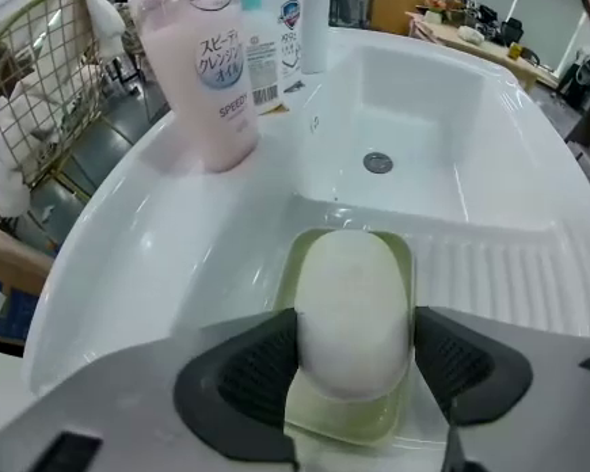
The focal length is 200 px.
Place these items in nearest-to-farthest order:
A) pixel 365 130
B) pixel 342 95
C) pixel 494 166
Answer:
pixel 494 166
pixel 342 95
pixel 365 130

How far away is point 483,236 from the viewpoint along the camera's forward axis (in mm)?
129

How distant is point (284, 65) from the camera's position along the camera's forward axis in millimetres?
182

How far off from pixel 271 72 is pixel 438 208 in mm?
313

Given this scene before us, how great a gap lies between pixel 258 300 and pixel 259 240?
0.148 ft

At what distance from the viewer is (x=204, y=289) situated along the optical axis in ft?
0.43

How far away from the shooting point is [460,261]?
130 mm

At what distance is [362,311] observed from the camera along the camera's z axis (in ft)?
0.28

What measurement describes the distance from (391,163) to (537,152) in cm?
24.6

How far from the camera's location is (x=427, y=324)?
7.1 cm

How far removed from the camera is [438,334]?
6.4 centimetres

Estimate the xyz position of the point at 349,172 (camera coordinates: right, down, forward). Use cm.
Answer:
(9.4, -11.3, 34.5)

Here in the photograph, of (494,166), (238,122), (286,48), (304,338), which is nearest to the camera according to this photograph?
(304,338)

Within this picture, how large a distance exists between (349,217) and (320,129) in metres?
0.15

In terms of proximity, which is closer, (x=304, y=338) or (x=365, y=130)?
(x=304, y=338)

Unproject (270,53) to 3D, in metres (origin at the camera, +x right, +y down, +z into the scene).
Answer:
(-0.031, -0.155, 0.143)

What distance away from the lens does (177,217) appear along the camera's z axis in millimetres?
146

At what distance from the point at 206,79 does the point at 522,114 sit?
1.352ft

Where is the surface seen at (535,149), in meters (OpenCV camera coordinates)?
(0.302, -0.106, 0.134)

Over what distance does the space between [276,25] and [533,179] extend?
0.34 metres

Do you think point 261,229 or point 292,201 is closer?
point 261,229

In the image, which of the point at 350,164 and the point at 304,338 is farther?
the point at 350,164

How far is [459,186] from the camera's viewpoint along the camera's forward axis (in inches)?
11.41
